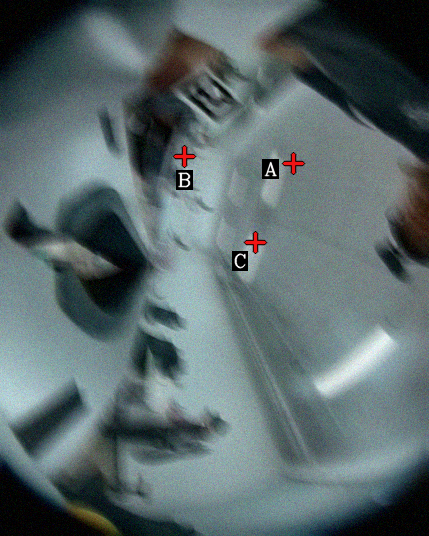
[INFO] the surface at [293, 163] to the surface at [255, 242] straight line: 2.61 m
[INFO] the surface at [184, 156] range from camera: 4.45 m
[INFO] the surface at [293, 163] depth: 2.63 m
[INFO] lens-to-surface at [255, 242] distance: 3.12 m
